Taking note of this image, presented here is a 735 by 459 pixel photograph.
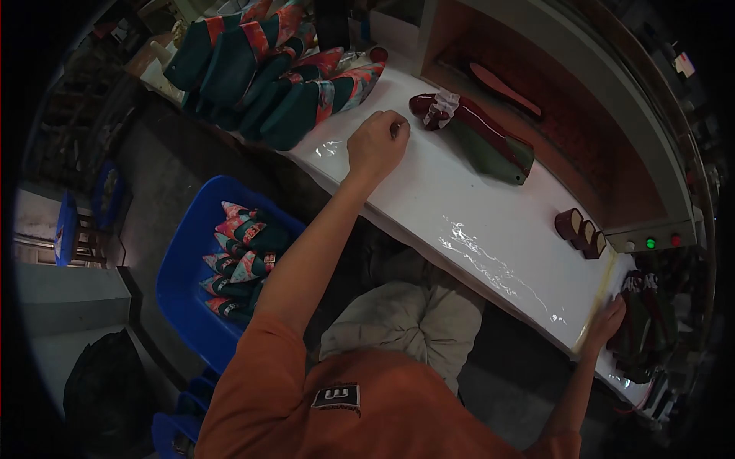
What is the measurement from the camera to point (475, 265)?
0.368 m

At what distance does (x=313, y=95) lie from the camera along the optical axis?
309 millimetres

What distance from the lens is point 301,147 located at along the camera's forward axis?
0.383m

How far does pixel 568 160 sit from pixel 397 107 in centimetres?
39.6

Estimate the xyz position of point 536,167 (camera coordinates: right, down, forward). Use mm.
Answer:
(328, -145, 384)

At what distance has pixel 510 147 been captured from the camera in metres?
0.333

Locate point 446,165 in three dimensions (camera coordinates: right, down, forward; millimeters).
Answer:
(121, -126, 382)

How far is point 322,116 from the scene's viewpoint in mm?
356

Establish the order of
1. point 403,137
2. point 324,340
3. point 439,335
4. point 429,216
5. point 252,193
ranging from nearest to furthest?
1. point 403,137
2. point 429,216
3. point 439,335
4. point 324,340
5. point 252,193

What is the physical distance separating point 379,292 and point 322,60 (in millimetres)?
549

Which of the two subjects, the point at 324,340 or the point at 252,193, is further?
the point at 252,193

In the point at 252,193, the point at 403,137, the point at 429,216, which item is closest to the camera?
the point at 403,137

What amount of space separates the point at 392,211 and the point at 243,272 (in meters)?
0.533

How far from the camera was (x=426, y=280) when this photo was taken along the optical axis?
53.5 cm

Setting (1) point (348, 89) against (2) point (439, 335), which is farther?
(2) point (439, 335)

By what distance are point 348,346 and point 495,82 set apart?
2.100ft

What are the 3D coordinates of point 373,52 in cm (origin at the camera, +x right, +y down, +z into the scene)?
(-0.7, -39.8, 38.7)

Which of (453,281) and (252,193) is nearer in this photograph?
(453,281)

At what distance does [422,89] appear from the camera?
0.398 m

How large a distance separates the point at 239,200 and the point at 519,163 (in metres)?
0.825

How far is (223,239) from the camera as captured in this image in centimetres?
75.0

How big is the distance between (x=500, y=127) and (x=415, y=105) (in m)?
0.152

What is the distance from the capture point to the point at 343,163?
0.372 m
